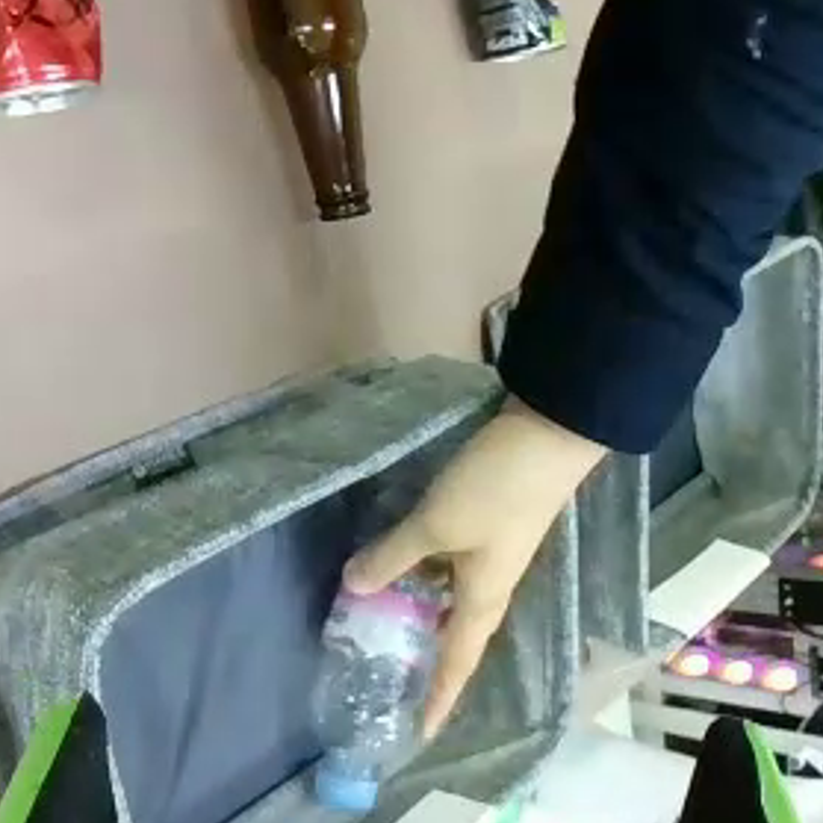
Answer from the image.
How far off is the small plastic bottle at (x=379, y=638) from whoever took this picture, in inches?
about 19.9 inches
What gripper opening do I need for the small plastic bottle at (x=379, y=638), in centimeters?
about 5.3 centimeters
